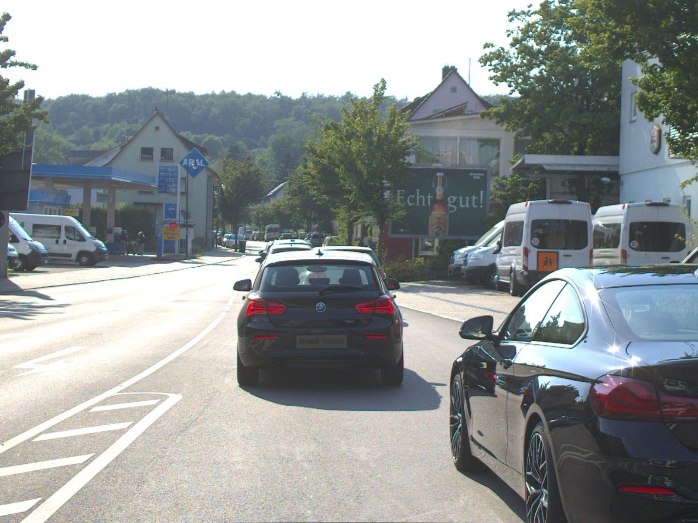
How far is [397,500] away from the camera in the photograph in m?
8.80

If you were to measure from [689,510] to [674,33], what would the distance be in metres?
12.9

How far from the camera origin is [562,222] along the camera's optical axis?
41.2 metres

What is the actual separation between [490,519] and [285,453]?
2871 mm

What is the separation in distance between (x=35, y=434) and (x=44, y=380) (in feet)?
15.2

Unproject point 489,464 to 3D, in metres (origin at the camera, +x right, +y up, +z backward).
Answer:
(0.87, -1.26, -9.32)

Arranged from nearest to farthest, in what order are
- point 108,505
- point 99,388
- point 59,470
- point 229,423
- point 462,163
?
point 108,505
point 59,470
point 229,423
point 99,388
point 462,163

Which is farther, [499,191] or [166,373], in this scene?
[499,191]

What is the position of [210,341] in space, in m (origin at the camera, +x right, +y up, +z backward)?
(-2.13, -1.22, -23.07)

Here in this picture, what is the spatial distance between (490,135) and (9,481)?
179 ft

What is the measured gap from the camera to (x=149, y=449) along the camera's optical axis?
11.0 meters

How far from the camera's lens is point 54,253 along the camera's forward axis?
64.6 metres

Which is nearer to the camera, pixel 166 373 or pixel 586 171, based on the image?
pixel 166 373

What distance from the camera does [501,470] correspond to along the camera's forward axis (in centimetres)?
946

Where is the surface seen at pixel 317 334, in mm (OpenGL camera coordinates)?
(-305, -709, -14654)

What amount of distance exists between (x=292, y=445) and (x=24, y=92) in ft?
107

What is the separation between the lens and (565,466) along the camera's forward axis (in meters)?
6.75

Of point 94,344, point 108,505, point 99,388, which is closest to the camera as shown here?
point 108,505

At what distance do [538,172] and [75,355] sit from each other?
40.2 meters

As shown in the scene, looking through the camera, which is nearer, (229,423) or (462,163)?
(229,423)

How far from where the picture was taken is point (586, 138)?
55.8 meters

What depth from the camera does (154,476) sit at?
9.76m

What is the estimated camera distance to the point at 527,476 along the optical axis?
881 centimetres
